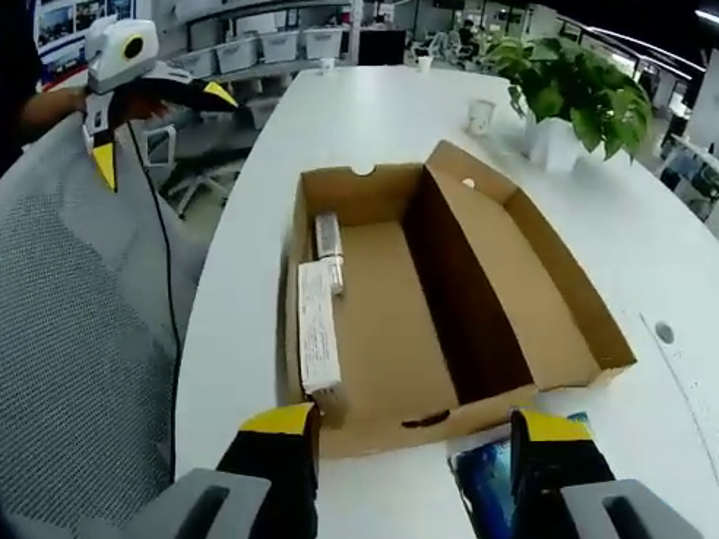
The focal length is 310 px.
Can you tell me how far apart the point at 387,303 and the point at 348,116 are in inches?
23.96

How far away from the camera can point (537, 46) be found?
1.219 ft

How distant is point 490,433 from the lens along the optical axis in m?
0.220

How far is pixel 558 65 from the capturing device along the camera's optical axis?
383 mm

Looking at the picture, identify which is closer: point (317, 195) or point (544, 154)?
point (317, 195)

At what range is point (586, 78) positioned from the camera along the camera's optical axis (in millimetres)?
367

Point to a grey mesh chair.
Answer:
(50, 330)

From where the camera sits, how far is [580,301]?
0.904 feet

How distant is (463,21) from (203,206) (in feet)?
20.975

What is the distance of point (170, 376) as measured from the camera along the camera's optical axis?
0.894 feet

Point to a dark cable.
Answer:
[170,297]

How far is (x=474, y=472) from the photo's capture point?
18.4cm

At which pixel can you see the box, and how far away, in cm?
[415, 316], 31.0 cm

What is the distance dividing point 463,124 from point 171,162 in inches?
59.68

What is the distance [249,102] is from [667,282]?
2.658 metres

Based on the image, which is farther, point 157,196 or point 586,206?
point 586,206

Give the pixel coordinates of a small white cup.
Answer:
(480, 117)

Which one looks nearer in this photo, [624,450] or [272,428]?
[272,428]

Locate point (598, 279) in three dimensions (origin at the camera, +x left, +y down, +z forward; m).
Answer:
(-0.329, 0.015, 0.335)

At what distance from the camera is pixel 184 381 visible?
10.26 inches

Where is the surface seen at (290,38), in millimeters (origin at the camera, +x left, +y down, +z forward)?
(583, -1630, 1725)
